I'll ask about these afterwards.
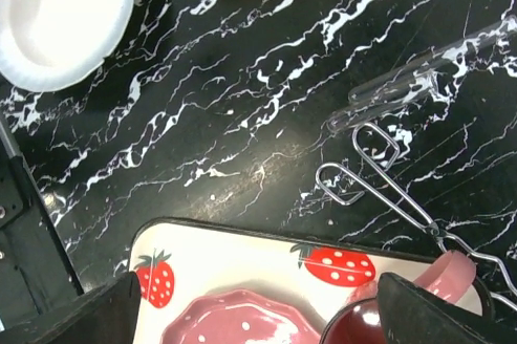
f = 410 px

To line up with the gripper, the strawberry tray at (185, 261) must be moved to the right in this image.
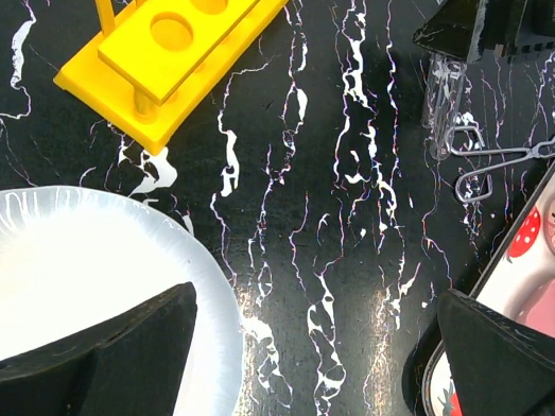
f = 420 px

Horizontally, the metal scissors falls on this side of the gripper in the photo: right
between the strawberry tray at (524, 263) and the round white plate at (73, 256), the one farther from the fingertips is the strawberry tray.
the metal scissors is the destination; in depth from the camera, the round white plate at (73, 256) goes farther
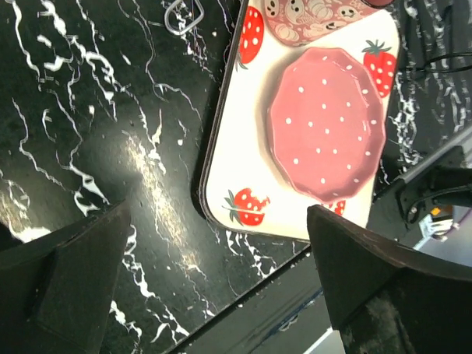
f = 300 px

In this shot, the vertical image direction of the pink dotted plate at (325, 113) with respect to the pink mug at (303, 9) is down.
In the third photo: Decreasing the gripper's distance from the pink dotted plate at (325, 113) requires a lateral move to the right.
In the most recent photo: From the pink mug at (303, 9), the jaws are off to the left as seen in the photo.
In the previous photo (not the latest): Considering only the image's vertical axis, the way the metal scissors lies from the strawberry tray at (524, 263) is up.
